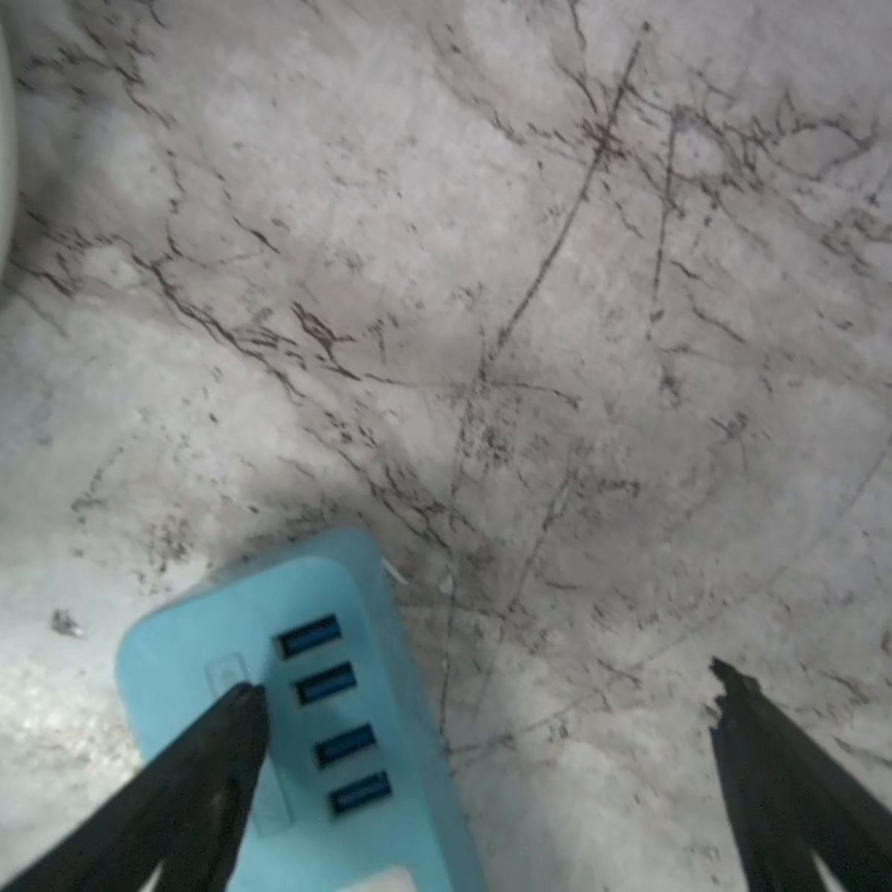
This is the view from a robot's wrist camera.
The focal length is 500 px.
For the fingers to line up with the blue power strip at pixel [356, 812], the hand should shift three centimetres left.
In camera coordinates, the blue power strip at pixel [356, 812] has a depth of ten centimetres.
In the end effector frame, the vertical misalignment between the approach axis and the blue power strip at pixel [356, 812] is two centimetres down.
